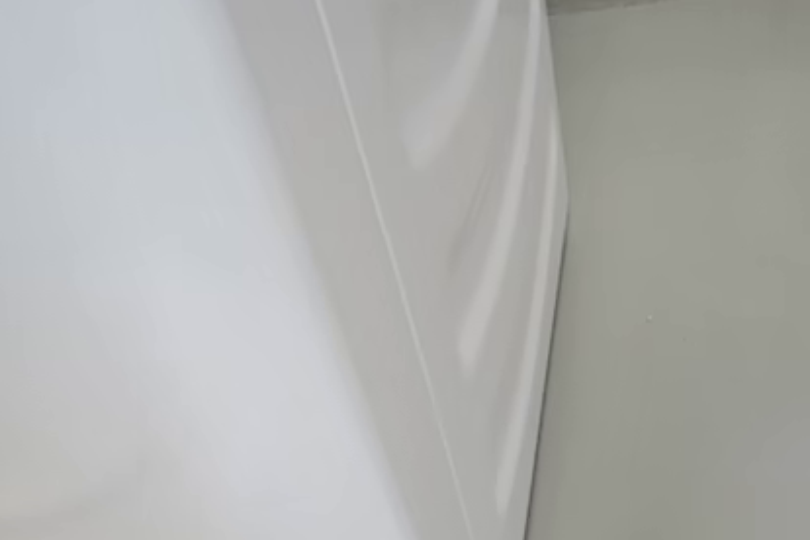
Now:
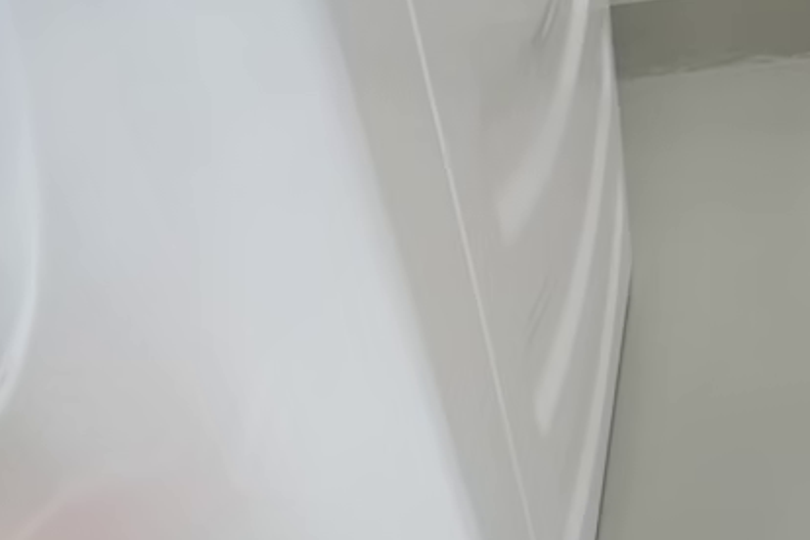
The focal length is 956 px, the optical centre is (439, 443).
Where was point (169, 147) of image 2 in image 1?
[23, 59]
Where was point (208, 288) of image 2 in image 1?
[82, 218]
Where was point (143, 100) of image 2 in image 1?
out of view
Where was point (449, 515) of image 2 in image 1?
[359, 458]
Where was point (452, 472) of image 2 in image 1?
[360, 413]
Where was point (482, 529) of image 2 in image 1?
[396, 472]
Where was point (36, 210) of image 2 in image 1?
out of view
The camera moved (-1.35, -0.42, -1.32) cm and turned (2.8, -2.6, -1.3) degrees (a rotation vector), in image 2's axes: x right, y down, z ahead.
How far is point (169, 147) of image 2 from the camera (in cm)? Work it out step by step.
Same point in image 1: (23, 59)
Lens distortion: small
With the camera's turn undone = (23, 59) rotated by (-2.8, 2.6, 1.3) degrees = (89, 110)
Disparity in x = 89 - 169 = -80 px
Pixels from centre = 89 - 439 = -350 px
Depth = (focal length * move right - pixels from centre * move ahead) / disparity = (956 * (-1.35) - (-350) * (-1.32)) / (-80) = (-1290.6 - 462) / (-80) = -1752.6 / (-80) = 21.9 cm
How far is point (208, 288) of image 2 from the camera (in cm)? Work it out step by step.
Same point in image 1: (82, 218)
Lens distortion: small
With the camera's turn undone = (82, 218) rotated by (-2.8, 2.6, 1.3) degrees = (139, 263)
Disparity in x = 139 - 208 = -69 px
Pixels from centre = 139 - 439 = -300 px
Depth = (focal length * move right - pixels from centre * move ahead) / disparity = (956 * (-1.35) - (-300) * (-1.32)) / (-69) = (-1290.6 - 396) / (-69) = -1686.6 / (-69) = 24.4 cm
